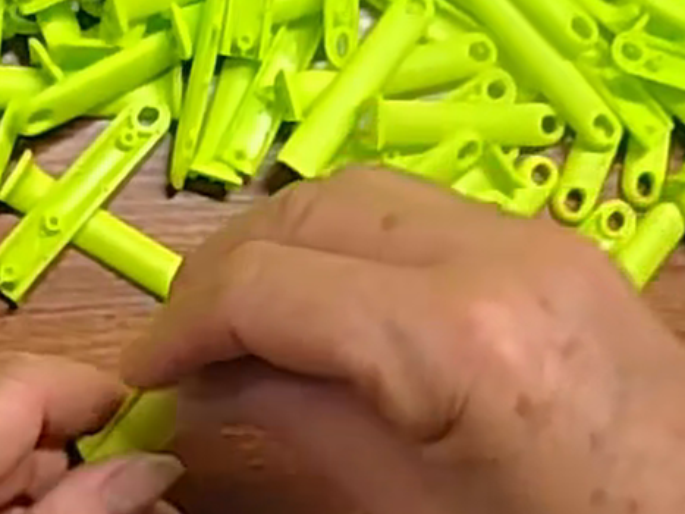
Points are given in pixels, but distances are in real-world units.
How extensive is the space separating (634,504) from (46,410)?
128 mm

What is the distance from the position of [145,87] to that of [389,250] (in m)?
0.15

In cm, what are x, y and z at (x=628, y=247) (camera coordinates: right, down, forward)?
(9.3, -0.3, 39.7)

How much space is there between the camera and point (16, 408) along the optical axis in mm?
255

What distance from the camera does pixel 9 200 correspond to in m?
0.34

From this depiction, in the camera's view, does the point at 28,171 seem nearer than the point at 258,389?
No

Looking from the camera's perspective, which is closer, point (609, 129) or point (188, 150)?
point (188, 150)

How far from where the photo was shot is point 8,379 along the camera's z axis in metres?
0.26

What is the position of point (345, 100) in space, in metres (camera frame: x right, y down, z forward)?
(0.001, -0.049, 0.367)

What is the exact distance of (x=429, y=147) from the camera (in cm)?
37.2

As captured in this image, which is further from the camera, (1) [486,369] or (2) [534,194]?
(2) [534,194]

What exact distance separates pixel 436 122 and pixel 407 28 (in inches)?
1.30

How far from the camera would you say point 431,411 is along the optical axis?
212 mm

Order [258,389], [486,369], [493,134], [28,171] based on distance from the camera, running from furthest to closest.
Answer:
[493,134] > [28,171] > [258,389] > [486,369]

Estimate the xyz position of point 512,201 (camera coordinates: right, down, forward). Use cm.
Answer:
(5.4, -1.8, 38.6)

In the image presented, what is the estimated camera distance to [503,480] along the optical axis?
21.3 cm

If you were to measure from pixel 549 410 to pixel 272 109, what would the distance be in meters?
0.18

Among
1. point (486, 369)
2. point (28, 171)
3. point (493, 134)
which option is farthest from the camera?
point (493, 134)

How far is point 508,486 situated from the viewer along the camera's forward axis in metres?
0.21

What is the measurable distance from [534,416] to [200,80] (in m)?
0.18

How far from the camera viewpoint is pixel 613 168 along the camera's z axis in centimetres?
40.3

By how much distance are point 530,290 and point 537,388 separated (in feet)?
0.06

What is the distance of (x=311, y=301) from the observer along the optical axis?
21.8cm
